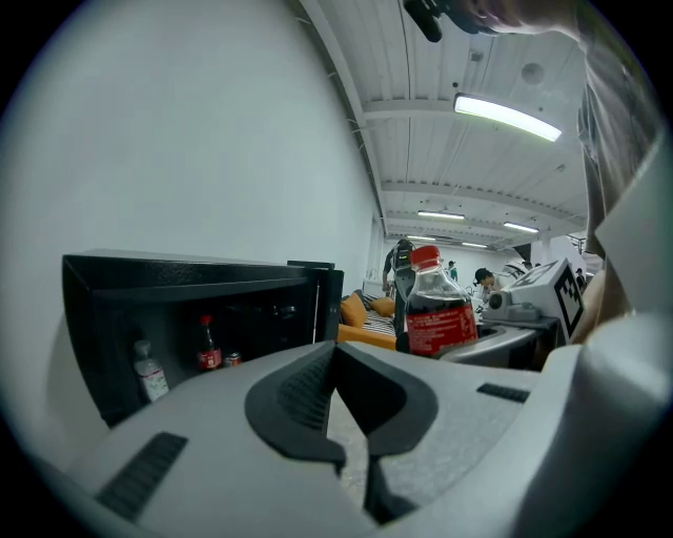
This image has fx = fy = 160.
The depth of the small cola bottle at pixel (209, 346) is 1.0 feet.
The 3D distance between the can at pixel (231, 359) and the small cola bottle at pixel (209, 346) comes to 0.3 feet.
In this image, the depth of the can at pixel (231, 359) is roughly 1.2 feet.
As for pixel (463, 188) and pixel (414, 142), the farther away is pixel (463, 188).
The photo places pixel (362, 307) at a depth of 6.1 feet.
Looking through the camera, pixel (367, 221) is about 9.6 feet away.
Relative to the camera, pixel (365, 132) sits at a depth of 5.2 feet.
